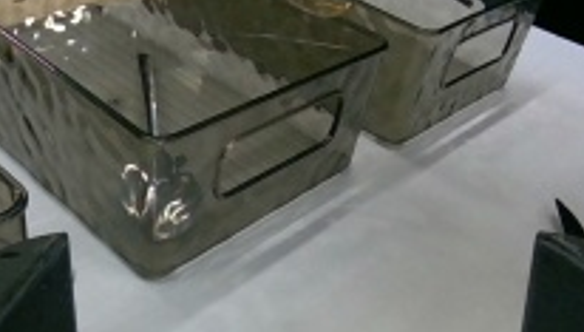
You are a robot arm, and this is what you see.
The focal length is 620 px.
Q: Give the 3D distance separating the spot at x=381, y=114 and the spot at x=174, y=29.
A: Roughly 15.8 centimeters
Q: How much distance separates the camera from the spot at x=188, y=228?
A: Roughly 26.2 centimeters
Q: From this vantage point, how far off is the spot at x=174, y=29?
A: Roughly 43.1 centimeters
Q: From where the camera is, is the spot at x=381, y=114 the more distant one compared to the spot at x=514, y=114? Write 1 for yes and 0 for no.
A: 0
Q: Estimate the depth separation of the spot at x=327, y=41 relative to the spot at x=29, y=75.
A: Roughly 7.8 centimeters
